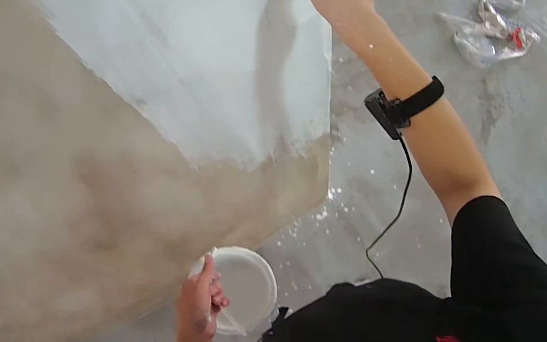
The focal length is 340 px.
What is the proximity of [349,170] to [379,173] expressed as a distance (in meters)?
0.16

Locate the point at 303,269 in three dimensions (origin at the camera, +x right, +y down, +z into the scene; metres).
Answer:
(0.141, 0.475, 1.564)

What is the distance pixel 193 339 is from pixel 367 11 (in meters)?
0.49

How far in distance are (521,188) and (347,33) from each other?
1.64 meters

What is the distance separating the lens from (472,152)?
34.1 cm

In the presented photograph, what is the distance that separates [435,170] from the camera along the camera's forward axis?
1.212ft

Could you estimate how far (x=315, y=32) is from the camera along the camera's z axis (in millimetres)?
653

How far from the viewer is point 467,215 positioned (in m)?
0.33

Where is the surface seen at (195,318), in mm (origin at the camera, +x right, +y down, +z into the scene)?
(-110, 214, 444)

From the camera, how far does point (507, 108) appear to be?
1.69 meters

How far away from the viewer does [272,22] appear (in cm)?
55.9

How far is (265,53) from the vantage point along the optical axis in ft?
2.02

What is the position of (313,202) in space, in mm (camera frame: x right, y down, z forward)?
(182, 148, 1549)

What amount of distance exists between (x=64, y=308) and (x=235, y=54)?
3.636 feet

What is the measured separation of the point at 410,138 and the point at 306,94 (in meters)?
0.47

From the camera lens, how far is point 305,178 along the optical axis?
1.29 m

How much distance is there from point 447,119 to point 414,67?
7.2 centimetres

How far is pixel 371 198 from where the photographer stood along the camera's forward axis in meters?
1.68
